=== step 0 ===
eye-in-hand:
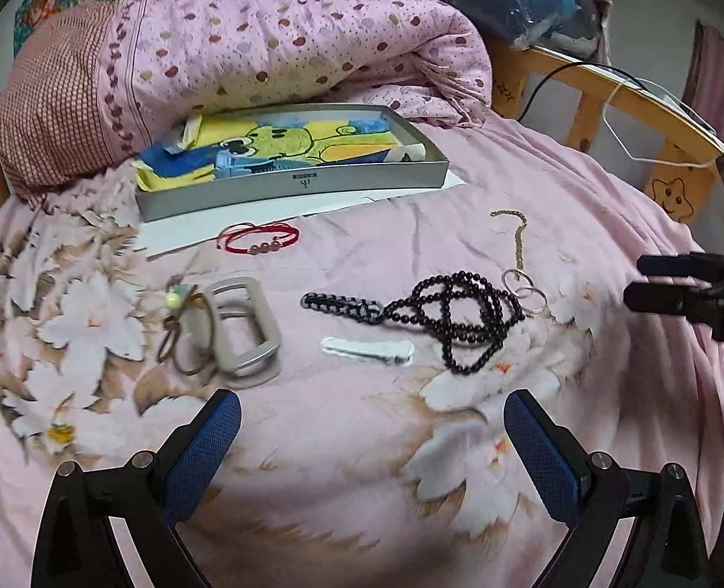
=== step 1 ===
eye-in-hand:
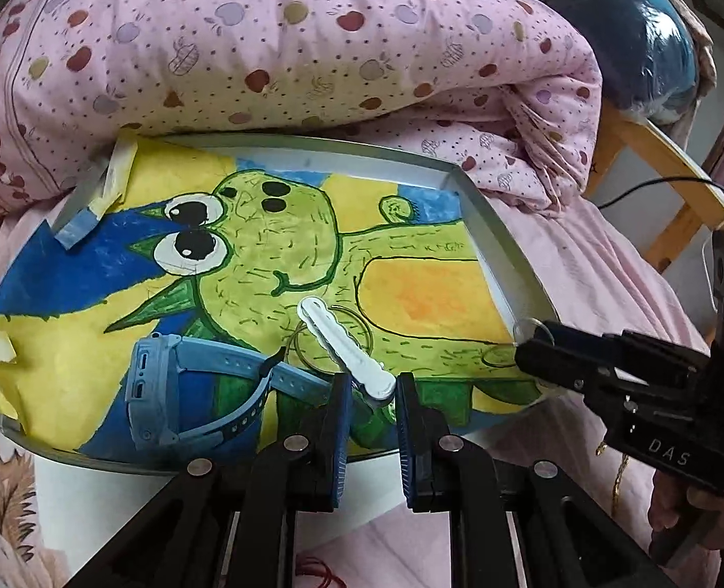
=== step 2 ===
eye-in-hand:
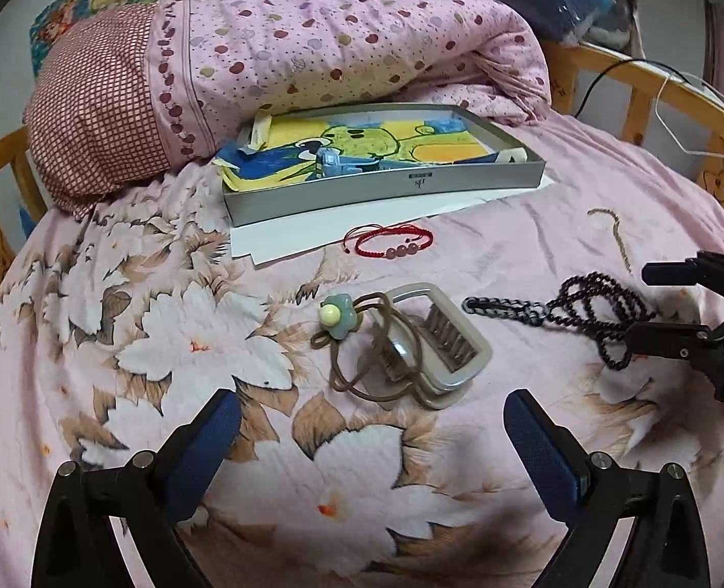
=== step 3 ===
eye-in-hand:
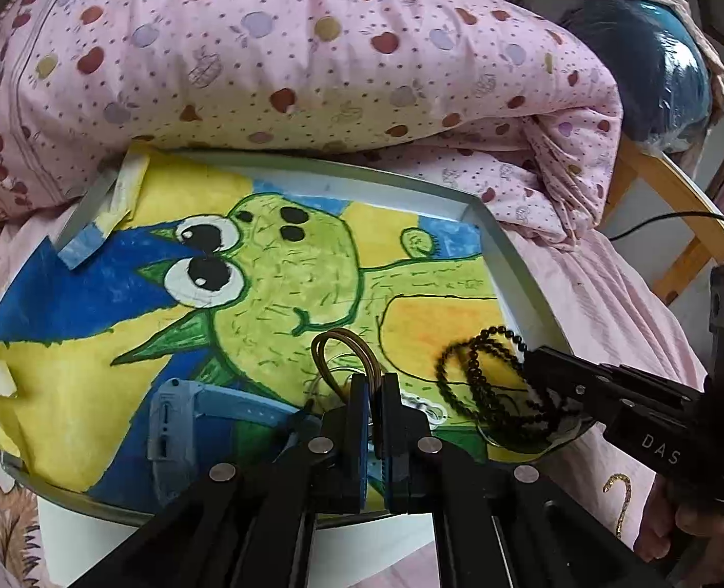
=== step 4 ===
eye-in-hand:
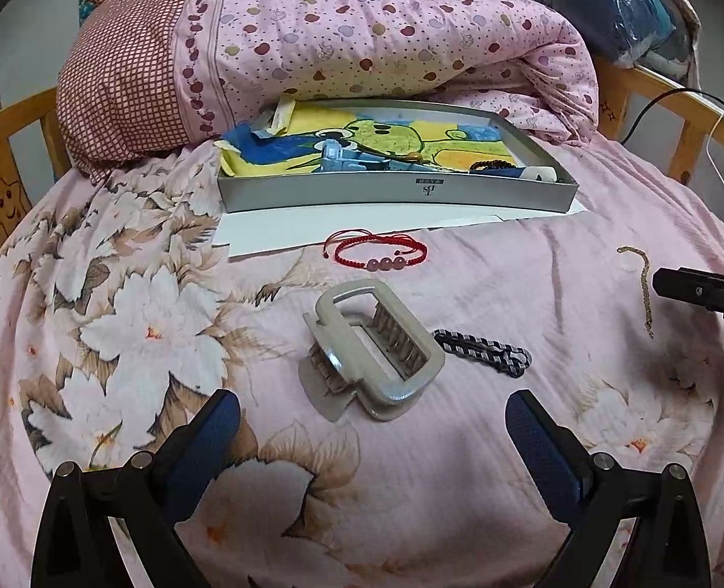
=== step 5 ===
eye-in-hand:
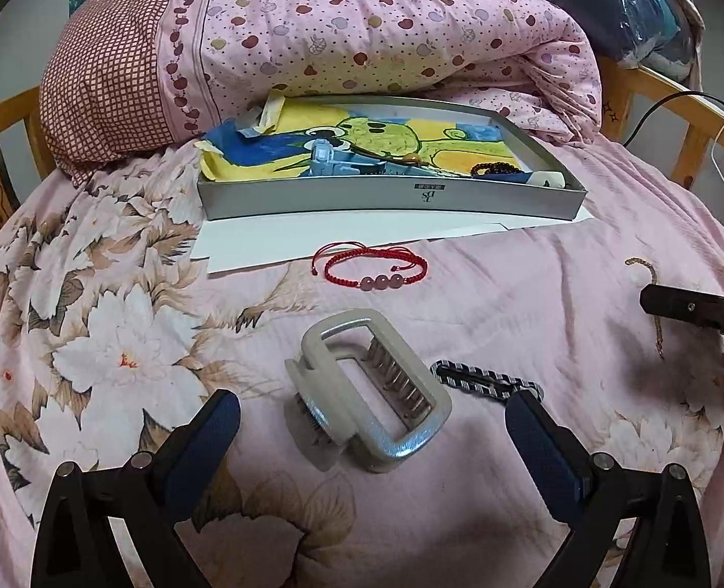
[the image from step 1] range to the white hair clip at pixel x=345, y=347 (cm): 12.6
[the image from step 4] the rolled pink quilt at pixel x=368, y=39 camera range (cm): 30.9
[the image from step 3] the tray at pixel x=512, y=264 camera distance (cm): 25.7
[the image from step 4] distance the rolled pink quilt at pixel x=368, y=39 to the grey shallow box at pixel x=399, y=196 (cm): 25.3
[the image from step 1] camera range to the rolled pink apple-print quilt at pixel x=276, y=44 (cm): 15.0
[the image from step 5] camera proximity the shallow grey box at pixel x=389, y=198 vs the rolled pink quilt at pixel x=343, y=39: shallow grey box
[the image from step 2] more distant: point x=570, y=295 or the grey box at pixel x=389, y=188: grey box at pixel x=389, y=188
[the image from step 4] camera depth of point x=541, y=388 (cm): 14.2
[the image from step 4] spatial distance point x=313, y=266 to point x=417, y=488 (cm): 14.7
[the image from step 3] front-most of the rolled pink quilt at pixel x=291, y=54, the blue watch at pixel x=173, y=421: blue watch
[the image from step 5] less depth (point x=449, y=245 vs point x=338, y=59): point x=449, y=245
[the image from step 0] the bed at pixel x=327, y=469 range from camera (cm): 13.3
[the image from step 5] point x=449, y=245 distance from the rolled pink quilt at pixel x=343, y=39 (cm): 28.9
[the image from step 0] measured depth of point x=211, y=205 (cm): 28.4
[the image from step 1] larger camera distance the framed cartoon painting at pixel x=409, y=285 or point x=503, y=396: framed cartoon painting at pixel x=409, y=285
